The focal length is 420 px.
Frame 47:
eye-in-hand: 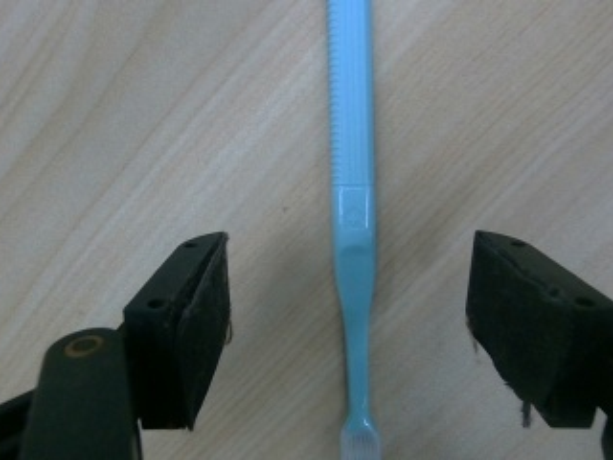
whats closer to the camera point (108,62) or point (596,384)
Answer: The closer one is point (596,384).
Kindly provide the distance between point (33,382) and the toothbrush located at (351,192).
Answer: roughly 13 centimetres
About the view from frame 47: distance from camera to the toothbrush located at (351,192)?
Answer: Its depth is about 12 centimetres.
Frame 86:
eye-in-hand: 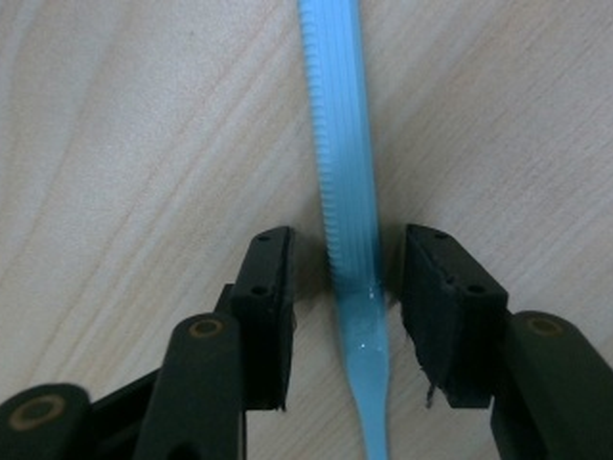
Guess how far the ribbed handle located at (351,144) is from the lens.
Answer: 10 centimetres, roughly.
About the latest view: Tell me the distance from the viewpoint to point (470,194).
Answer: Point (470,194) sits about 10 centimetres away.
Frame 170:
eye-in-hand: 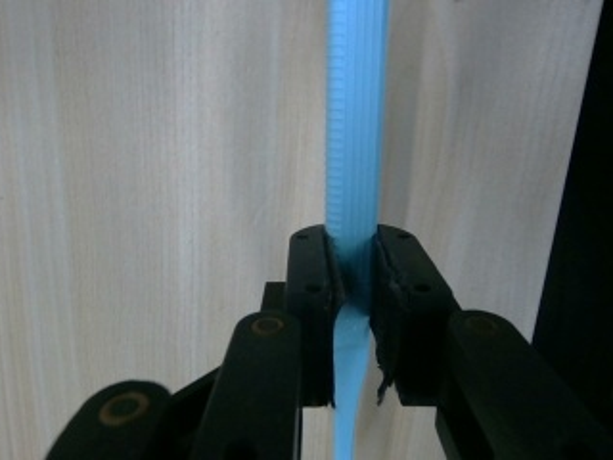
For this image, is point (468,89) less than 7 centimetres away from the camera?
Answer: No.
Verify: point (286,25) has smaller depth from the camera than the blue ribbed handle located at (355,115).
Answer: No.
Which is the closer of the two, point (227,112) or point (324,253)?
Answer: Closer: point (324,253)
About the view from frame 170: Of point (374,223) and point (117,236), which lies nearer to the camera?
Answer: Point (374,223), by the look of it.
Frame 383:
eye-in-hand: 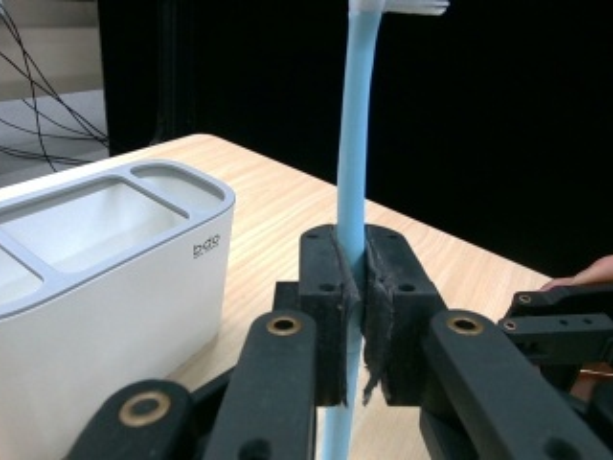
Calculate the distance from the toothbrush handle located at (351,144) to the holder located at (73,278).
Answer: About 14 centimetres.
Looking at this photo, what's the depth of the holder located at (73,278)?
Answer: Around 17 centimetres.
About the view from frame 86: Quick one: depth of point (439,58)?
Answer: It's about 9 centimetres away.
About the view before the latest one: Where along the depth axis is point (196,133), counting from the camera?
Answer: 16 centimetres, roughly.
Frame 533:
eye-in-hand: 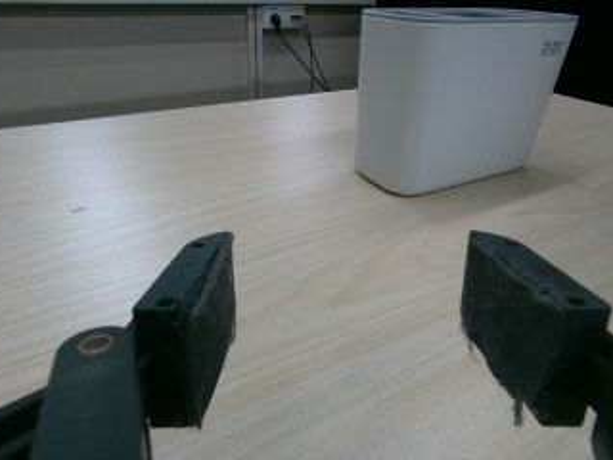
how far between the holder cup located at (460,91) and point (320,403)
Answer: Looks like 20 centimetres.
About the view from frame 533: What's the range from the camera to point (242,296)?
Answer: Roughly 20 centimetres from the viewpoint.
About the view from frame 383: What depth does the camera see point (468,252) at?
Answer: It's 44 centimetres away.
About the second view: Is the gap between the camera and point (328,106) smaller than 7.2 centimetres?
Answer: No.
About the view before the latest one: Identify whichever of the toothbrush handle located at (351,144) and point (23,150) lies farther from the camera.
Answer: I'd go with point (23,150).
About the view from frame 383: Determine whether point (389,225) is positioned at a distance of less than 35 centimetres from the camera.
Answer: No.
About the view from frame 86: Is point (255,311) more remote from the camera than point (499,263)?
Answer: No.
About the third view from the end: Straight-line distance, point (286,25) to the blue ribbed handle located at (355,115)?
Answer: About 9 centimetres apart.
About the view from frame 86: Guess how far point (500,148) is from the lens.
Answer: I'd say 10 centimetres.
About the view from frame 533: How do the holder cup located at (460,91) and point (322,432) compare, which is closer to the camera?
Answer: Point (322,432) is closer.
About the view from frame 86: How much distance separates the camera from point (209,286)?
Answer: That's 12 centimetres.
